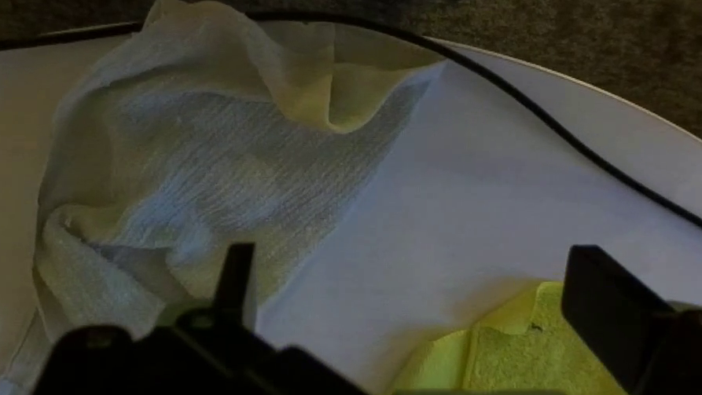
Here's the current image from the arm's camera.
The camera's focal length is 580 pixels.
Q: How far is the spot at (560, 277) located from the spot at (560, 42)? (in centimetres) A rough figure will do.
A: About 81 centimetres, straight-line.
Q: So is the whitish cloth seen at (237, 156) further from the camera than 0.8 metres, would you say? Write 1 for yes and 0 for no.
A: 0
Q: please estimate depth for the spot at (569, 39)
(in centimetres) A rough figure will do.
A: The spot at (569, 39) sits about 112 centimetres away.
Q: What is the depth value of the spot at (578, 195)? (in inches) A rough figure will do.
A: About 17 inches.
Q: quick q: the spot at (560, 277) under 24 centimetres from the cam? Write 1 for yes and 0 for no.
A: 0
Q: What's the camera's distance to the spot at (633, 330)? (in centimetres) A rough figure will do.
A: Close to 13 centimetres.
